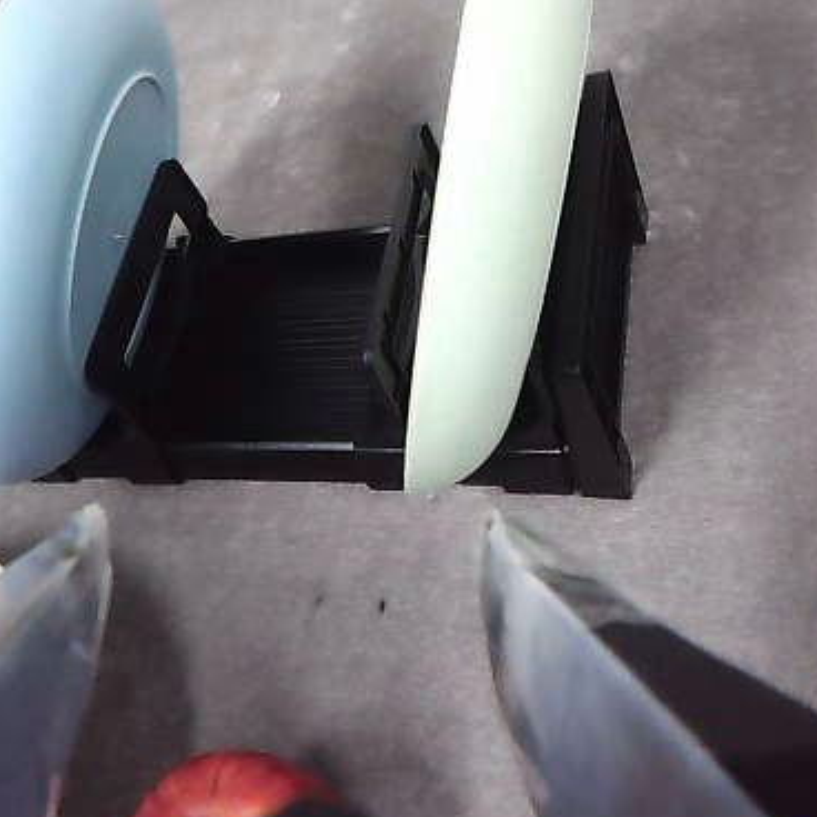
Which way should I jog the tool to line it up with the blue plate @ (x=45, y=209), left or right? left
Which way should I jog the tool to line it up with the apple @ (x=214, y=807), left or right? left
vertical offset of the blue plate @ (x=45, y=209) from the tool axis in the gripper's frame (inches)? Digits only. Positive means down. -0.2
how much further forward from the gripper tips to the apple @ (x=214, y=807)
[inches] Digits only. 3.5
The blue plate @ (x=45, y=209): still ahead of the fingertips after they advance 4 inches in the direction they face? Return a boolean. true
What is the projected distance from the fingertips to the rack @ (x=278, y=331) along the approach direction (inches)? Digits only. 11.3
